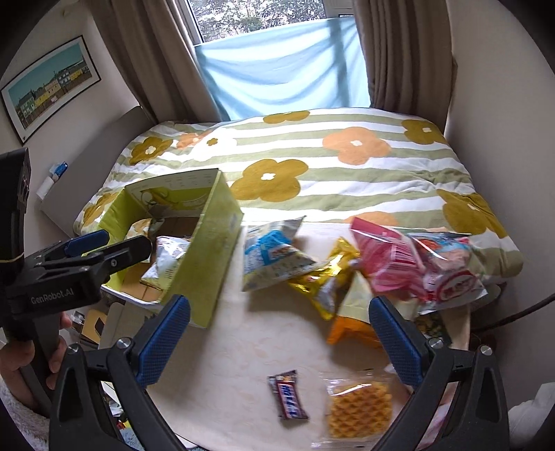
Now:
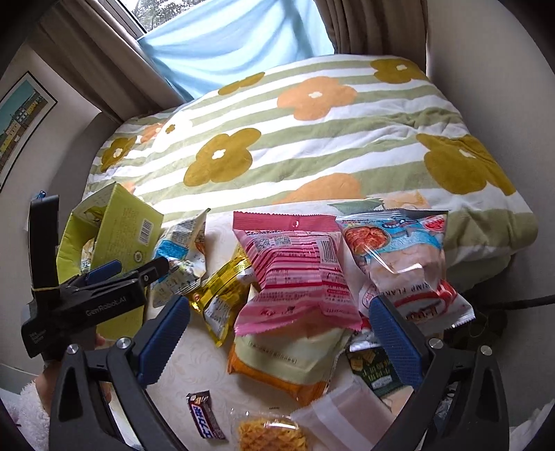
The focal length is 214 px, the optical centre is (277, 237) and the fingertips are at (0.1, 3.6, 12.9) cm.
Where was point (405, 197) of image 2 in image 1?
[438, 229]
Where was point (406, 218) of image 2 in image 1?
[448, 237]
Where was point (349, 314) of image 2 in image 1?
[421, 290]
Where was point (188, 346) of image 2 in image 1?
[275, 329]
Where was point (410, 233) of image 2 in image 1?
[452, 243]
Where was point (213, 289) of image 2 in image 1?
[329, 272]
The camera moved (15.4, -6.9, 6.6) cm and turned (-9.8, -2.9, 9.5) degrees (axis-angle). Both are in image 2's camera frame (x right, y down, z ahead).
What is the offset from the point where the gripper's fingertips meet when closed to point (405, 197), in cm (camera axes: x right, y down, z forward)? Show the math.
In image 1: (438, 229)
Lens distortion: too large to triangulate
Depth ≈ 23.3 cm
Right of the camera ≈ 16.2 cm
Down from the camera ≈ -5.1 cm
From the fingertips = (right, down, depth) - fingertips = (16.2, -5.1, 23.3) - (0.1, 3.6, 12.9) = (16.1, -8.7, 10.4) cm
Between the fingers? no
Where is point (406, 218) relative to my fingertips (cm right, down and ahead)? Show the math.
In image 1: (448, 237)
Lens distortion: too large to triangulate
Depth ≈ 16.8 cm
Right of the camera ≈ 11.7 cm
Down from the camera ≈ -1.7 cm
From the fingertips = (right, down, depth) - fingertips = (11.7, -1.7, 16.8) - (0.1, 3.6, 12.9) = (11.6, -5.3, 3.9) cm
Between the fingers? no
